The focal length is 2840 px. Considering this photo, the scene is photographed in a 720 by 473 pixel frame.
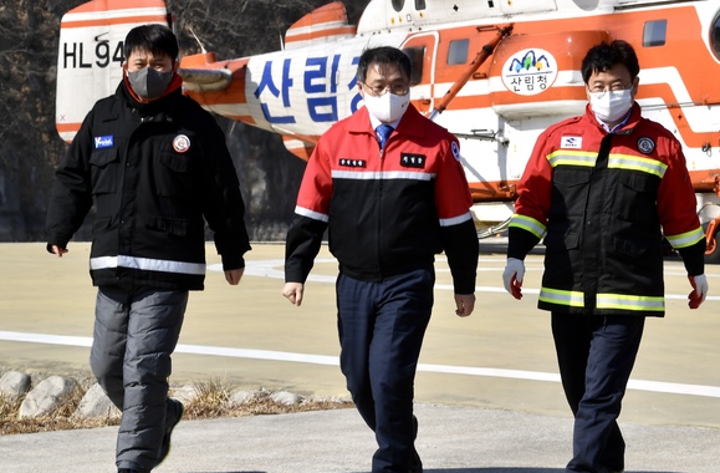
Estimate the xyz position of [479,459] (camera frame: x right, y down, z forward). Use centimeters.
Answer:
(50, 94, 1194)

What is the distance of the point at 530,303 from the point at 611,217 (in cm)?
1435

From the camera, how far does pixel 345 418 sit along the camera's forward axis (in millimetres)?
13923

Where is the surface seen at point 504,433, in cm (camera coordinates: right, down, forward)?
(67, 91, 1309)

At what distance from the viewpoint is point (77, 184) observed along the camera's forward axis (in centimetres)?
1149

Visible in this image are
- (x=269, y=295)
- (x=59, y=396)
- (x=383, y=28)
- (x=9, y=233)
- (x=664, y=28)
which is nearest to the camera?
(x=59, y=396)

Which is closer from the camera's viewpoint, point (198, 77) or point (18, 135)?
point (198, 77)

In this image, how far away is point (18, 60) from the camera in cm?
5924

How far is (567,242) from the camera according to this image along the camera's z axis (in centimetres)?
1083

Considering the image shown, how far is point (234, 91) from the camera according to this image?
44098mm

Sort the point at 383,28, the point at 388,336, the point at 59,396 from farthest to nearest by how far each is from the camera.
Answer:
the point at 383,28 → the point at 59,396 → the point at 388,336

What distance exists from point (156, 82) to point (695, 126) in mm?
22879

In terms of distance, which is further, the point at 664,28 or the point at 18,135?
the point at 18,135

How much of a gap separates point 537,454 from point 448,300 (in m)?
13.7

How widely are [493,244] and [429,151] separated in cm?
3771

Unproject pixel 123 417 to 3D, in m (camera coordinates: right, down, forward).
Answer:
(-0.92, 0.70, 11.00)

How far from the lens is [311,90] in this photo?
41.3 metres

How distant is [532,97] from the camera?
35272 millimetres

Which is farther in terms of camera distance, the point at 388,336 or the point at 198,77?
the point at 198,77

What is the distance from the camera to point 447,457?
1209cm

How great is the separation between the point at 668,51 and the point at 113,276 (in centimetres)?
2271

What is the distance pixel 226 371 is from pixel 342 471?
16.7 feet

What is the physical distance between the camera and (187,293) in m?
11.3
